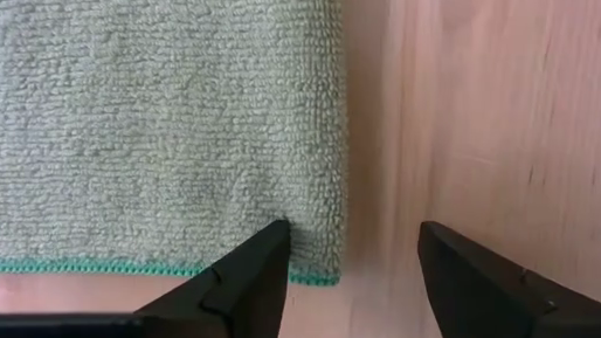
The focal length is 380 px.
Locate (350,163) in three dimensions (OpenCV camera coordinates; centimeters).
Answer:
(1.4, -0.2, 10.6)

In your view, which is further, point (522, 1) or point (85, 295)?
point (85, 295)

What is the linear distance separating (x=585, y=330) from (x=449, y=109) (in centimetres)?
6.5

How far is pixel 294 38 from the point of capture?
3.76 inches

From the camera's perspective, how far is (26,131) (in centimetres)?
11.6

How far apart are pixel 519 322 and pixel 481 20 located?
73mm

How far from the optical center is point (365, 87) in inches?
4.01

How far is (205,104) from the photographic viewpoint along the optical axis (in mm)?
107

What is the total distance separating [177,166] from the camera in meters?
0.111

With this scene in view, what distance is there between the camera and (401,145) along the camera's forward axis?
102mm

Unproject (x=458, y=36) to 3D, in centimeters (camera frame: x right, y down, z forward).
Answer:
(4.1, -3.4, 9.6)

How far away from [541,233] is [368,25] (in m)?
0.074

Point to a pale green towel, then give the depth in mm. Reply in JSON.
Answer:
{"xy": [142, 112], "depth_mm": 110}

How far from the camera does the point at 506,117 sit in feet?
0.318

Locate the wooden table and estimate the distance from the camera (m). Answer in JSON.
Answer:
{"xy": [534, 99], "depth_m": 0.095}

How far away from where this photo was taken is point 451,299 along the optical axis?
0.270 feet

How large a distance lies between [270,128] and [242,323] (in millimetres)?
53

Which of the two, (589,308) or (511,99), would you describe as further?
(511,99)

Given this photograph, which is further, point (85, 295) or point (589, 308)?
point (85, 295)
